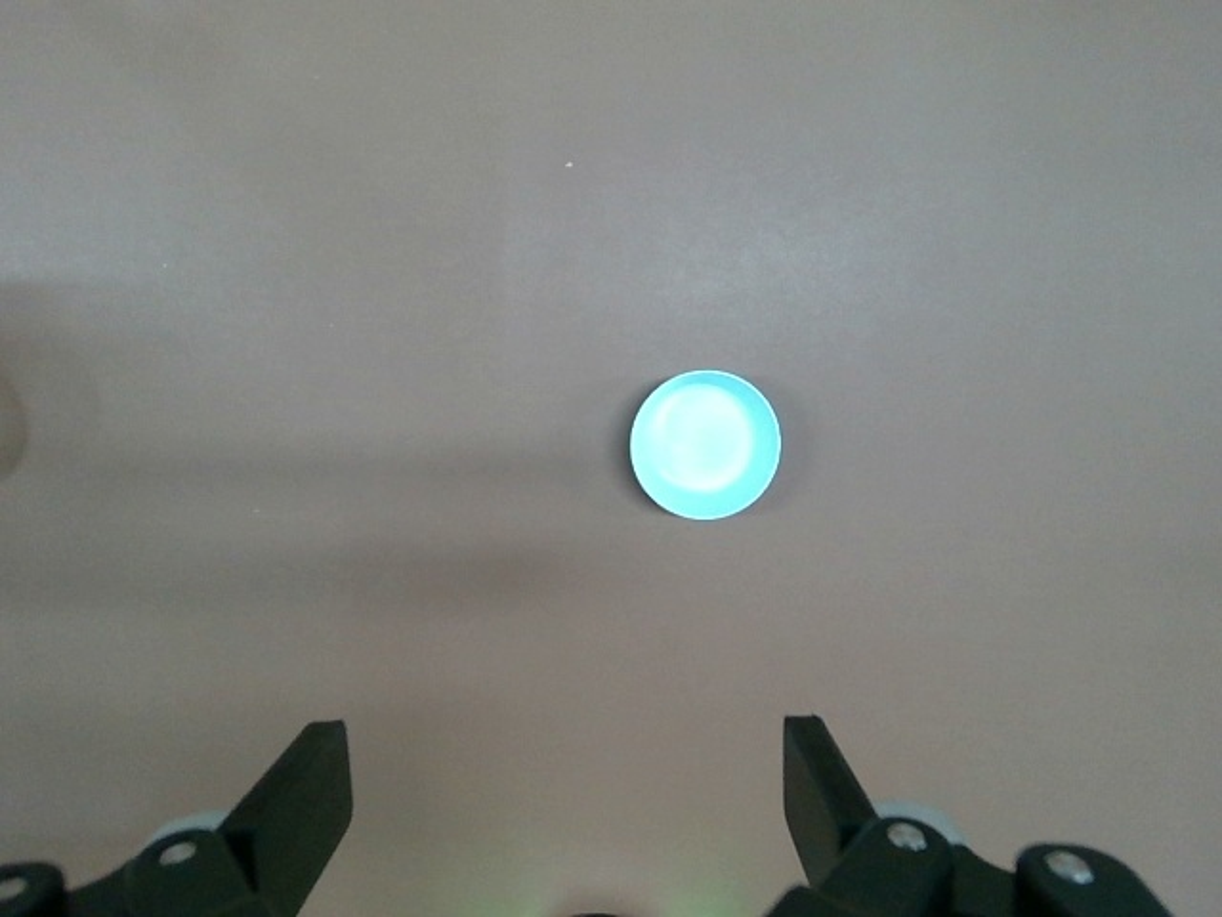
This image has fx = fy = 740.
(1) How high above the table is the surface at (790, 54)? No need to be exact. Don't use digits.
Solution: Zero centimetres.
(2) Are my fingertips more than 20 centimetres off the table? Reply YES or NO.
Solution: YES.
